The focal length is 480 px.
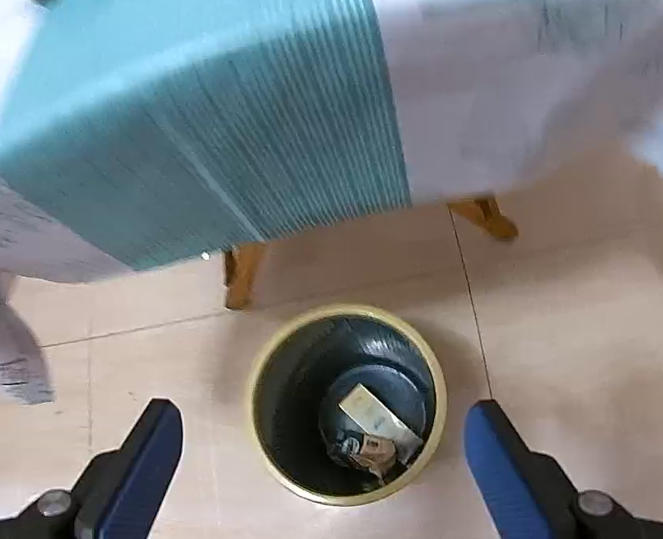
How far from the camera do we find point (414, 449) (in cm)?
69.0

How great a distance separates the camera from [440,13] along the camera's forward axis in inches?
7.24

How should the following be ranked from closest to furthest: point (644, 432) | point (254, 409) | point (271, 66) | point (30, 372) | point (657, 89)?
point (271, 66)
point (657, 89)
point (30, 372)
point (254, 409)
point (644, 432)

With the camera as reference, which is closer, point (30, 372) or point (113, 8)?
point (113, 8)

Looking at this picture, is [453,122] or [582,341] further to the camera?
[582,341]

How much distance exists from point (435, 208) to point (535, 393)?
0.371m

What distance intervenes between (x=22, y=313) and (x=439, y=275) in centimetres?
97.5

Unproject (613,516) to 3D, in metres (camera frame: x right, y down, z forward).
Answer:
(0.058, 0.050, 0.076)

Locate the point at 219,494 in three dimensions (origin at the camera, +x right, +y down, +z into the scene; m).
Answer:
(-0.194, 0.391, 0.750)

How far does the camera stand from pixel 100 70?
211 mm

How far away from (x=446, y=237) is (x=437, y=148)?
1.893 ft

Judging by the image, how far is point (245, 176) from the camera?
0.902 ft

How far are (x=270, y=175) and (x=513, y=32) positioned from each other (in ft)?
0.520

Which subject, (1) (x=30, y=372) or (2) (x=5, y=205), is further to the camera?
(1) (x=30, y=372)

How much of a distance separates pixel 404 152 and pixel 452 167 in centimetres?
3.9

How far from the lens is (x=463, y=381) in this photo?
2.416ft

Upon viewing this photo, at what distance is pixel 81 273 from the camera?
35.6 centimetres

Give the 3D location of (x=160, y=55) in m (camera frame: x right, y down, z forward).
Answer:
(-0.081, -0.102, 0.201)

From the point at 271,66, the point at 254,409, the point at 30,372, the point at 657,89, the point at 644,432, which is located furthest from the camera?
the point at 644,432

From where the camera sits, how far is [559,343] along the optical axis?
0.720 metres

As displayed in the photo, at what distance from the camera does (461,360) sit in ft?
2.458

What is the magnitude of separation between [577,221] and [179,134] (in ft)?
2.500

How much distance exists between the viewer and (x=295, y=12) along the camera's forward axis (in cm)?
18.9
